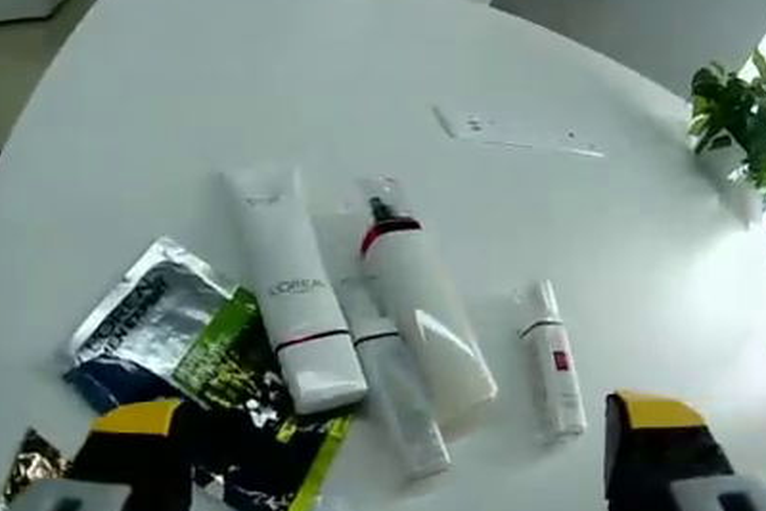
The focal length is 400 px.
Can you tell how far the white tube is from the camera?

219 mm

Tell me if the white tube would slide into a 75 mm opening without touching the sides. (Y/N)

Y

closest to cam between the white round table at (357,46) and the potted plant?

The white round table

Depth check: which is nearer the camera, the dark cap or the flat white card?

The dark cap

